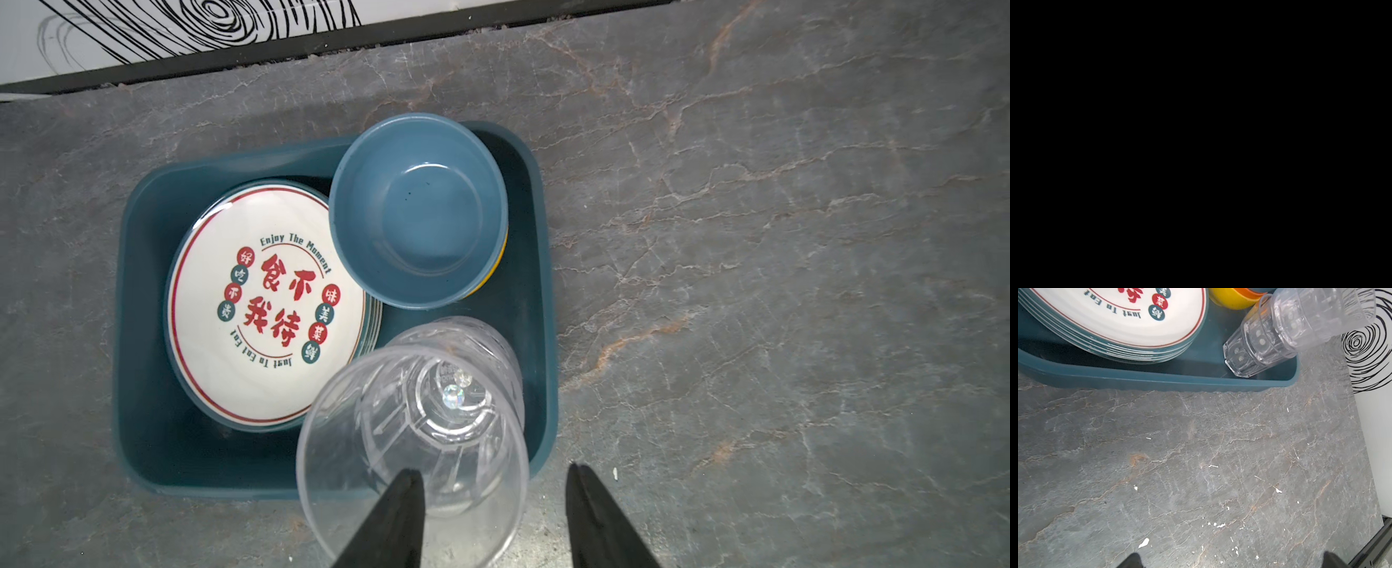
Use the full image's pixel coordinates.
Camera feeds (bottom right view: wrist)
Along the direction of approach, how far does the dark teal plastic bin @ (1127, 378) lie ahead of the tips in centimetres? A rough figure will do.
12
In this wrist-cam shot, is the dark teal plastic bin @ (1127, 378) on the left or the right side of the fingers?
left
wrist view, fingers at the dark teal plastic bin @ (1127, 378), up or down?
up
